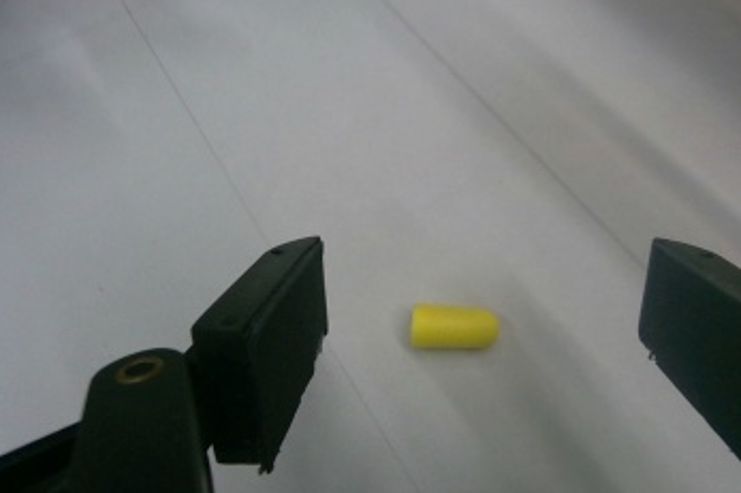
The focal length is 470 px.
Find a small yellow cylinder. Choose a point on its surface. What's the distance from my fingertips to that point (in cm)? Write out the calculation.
Where the fingertips would meet: at (478, 272), depth ≈ 11.2 cm
Small yellow cylinder: at (453, 327), depth ≈ 12.9 cm
Ahead = object depth - fingertip depth = 12.9 - 11.2 = 1.7 cm
Right of the fingertips ≈ -0.5 cm
Down from the fingertips ≈ 1.6 cm
Total distance = √(ahead² + right² + down²) = √(1.7² + (-0.5)² + 1.6²) = 2.4 cm
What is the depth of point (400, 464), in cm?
12.6
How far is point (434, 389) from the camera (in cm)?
13.4
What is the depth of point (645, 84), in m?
0.176
